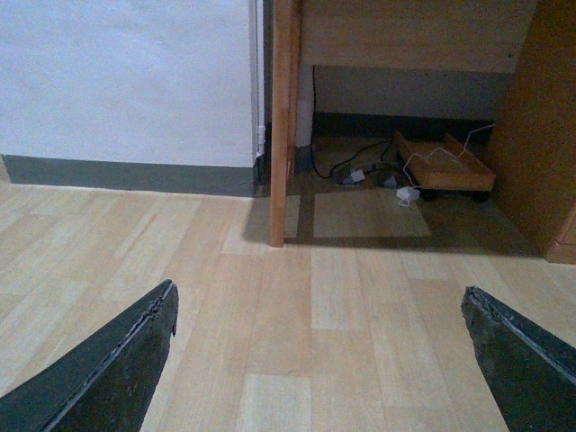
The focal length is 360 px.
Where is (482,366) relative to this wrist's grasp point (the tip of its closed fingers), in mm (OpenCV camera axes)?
(41, 16, -11)

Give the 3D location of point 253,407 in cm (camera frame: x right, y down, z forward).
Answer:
(-5.7, 31.2, 59.9)

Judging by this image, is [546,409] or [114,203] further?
[114,203]

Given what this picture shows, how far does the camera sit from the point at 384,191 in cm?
129.4

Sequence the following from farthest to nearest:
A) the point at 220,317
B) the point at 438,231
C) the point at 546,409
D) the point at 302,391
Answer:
1. the point at 438,231
2. the point at 220,317
3. the point at 302,391
4. the point at 546,409

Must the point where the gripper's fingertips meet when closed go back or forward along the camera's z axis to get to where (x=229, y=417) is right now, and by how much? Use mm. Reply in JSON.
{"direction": "forward", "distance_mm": 480}

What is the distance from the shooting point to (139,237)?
1008 millimetres

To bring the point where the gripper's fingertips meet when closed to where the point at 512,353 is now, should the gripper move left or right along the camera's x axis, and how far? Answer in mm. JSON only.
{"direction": "right", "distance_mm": 42}

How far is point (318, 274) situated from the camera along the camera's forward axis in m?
0.905

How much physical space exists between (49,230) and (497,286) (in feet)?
3.982

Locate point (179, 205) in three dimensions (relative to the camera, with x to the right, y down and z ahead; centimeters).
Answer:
(-34.8, -5.0, 115.8)

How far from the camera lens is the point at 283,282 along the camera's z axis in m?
0.875

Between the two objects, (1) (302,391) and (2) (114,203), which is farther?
(2) (114,203)

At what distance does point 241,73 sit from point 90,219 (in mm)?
623

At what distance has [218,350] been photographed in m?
0.696

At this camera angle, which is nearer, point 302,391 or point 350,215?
point 302,391

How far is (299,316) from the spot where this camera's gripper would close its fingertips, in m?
0.705

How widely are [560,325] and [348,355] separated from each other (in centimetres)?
48.3

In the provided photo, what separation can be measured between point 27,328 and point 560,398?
35.16 inches

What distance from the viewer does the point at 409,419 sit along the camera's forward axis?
58.5 centimetres

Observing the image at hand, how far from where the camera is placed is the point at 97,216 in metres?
1.093

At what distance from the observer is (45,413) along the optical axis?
5.7 centimetres

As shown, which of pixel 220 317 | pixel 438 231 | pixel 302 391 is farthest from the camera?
pixel 438 231

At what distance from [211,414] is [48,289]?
0.514 m

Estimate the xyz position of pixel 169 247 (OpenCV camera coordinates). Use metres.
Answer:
(-0.319, 0.072, 0.972)

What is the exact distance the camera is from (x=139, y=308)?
0.274 ft

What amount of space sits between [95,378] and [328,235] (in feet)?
3.269
